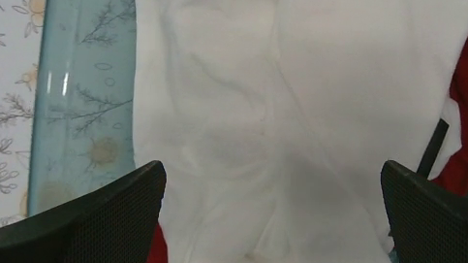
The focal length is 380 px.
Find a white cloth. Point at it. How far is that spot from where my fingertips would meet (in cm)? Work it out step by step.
Where the fingertips would meet: at (271, 169), depth: about 14.9 cm
White cloth: at (306, 14), depth: about 19.4 cm
Ahead = object depth - fingertip depth = 19.4 - 14.9 = 4.5 cm
Right of the fingertips: about 1.7 cm
Down from the fingertips: about -7.3 cm
Straight-line distance = sqrt(ahead^2 + right^2 + down^2) = sqrt(4.5^2 + 1.7^2 + (-7.3)^2) = 8.7 cm
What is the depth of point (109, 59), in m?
0.257
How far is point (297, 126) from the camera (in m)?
0.204
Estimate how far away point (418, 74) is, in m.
0.188
